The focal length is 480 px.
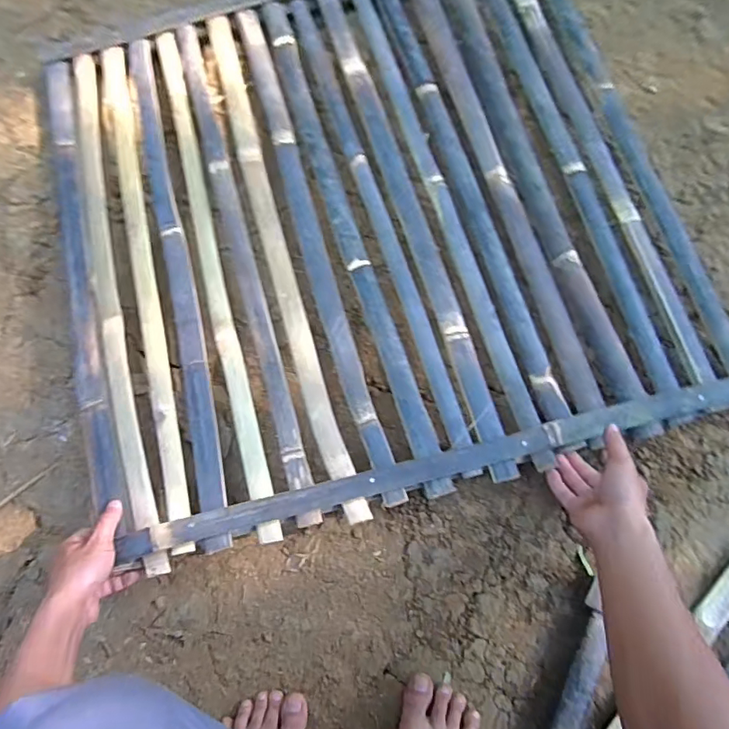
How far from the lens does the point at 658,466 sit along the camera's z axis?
0.631m

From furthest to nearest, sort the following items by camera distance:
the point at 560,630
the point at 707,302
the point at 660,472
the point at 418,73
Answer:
the point at 418,73 > the point at 707,302 > the point at 660,472 > the point at 560,630

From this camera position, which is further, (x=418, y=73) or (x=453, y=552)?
(x=418, y=73)

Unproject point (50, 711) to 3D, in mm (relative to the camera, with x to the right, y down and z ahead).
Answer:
(-175, 193, 234)

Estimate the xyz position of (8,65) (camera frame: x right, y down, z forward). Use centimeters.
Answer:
(-63.4, -51.3, 94.6)

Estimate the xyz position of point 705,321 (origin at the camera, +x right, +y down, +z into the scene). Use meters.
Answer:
(0.476, -0.050, 0.712)

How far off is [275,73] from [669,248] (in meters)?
0.671

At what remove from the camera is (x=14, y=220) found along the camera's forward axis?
813mm

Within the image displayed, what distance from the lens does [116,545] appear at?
0.537 meters

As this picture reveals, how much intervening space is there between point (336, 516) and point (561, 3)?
939 millimetres

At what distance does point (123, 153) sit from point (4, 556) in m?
0.628

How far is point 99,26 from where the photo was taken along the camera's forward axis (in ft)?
3.154

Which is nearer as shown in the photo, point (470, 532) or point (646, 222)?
point (470, 532)

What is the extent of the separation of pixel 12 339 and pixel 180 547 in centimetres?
45.9

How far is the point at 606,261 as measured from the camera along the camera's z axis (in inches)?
29.21

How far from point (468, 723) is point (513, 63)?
983 millimetres

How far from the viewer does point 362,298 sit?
702mm

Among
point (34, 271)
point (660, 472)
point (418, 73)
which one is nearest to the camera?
point (660, 472)

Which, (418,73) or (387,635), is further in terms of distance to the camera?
(418,73)

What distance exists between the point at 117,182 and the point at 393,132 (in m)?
0.432

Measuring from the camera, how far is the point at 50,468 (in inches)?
26.45

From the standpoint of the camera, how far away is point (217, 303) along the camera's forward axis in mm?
695

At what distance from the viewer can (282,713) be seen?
53.1cm
